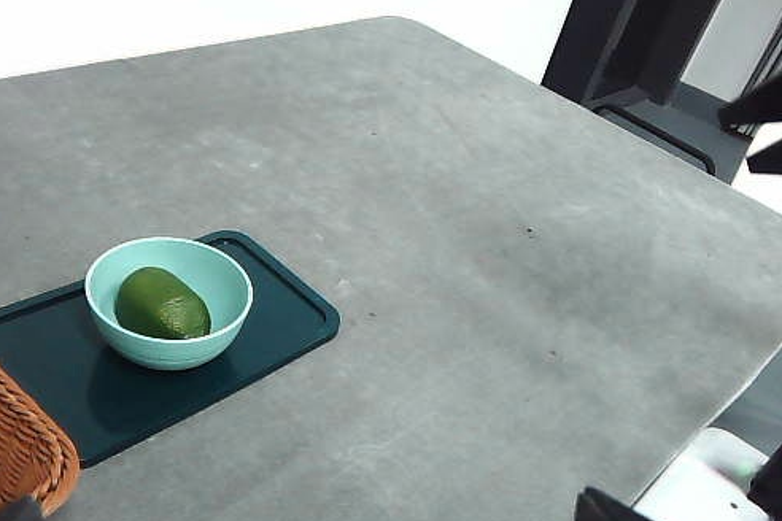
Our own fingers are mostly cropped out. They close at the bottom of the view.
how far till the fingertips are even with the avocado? 40.2 centimetres
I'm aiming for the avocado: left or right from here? Left
